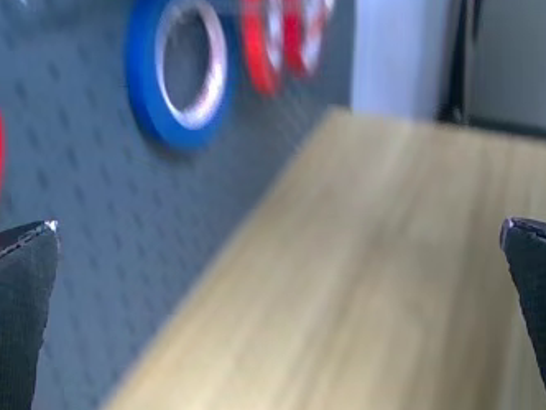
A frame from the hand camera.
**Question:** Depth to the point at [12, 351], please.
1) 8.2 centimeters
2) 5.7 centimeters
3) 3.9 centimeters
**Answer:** 1

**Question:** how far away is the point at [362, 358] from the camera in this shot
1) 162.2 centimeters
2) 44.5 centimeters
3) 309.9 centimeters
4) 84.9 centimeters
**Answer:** 2

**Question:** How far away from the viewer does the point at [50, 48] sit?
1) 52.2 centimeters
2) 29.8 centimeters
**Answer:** 2

